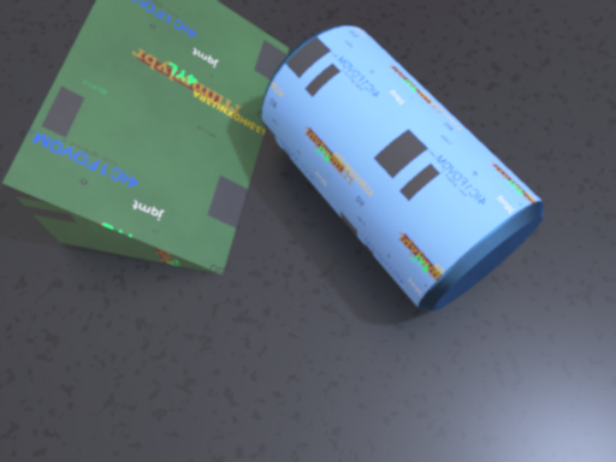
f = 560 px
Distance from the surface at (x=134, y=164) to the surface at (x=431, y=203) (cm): 13.5
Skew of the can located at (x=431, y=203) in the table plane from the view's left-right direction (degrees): 54
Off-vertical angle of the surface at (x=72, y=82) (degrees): 55
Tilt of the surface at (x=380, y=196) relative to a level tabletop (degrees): 49
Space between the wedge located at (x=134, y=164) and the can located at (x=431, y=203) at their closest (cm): 1.5
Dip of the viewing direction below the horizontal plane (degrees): 64
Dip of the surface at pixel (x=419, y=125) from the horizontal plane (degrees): 6
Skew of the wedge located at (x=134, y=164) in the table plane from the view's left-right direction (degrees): 78
